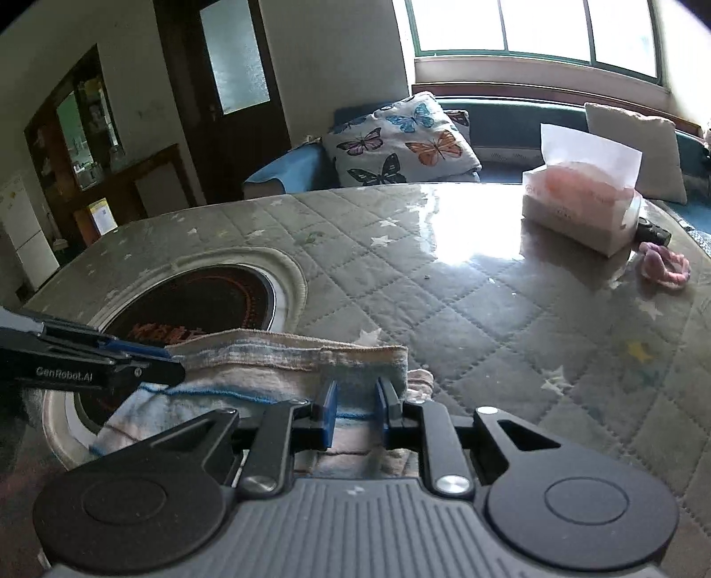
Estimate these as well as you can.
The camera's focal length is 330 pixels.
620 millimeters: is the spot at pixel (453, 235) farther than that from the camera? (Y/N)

N

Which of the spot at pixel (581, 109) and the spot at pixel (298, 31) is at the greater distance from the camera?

The spot at pixel (298, 31)

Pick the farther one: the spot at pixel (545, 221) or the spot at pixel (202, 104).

The spot at pixel (202, 104)

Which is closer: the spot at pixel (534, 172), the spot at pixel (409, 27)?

The spot at pixel (534, 172)

